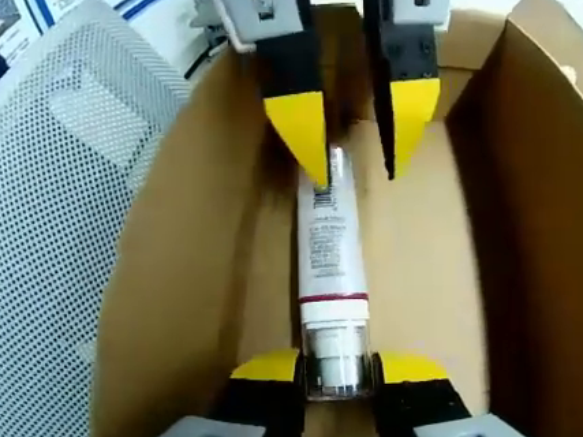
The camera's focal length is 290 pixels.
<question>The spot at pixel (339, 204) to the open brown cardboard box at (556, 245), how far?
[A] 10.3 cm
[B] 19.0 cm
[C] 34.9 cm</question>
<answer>[A]</answer>
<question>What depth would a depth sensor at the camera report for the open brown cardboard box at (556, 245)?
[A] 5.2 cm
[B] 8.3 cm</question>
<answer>[B]</answer>
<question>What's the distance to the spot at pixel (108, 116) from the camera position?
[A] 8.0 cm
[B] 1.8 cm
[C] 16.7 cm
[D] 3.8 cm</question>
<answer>[C]</answer>
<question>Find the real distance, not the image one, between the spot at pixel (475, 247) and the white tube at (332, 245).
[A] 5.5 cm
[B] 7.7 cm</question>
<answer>[B]</answer>
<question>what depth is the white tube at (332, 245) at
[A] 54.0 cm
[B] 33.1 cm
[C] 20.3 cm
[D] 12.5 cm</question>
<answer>[D]</answer>
